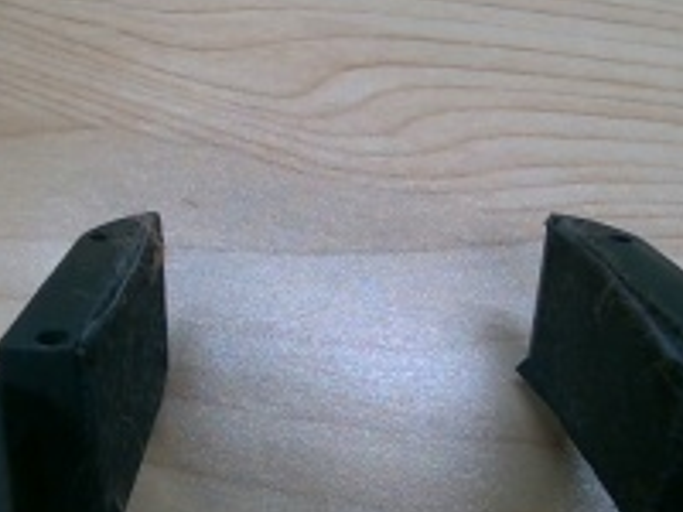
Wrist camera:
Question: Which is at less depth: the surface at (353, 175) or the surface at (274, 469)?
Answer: surface at (274, 469)

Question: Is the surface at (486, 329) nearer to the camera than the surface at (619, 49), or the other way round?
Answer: surface at (486, 329)

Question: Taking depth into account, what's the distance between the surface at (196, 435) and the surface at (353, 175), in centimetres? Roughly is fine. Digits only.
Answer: 5

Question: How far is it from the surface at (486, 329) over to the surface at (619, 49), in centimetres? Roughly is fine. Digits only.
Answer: 7

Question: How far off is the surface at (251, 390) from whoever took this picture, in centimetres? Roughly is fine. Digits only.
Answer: 11

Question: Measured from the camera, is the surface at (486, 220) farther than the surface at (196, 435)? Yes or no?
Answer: Yes

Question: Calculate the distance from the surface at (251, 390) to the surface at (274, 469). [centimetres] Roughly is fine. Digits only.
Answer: 1

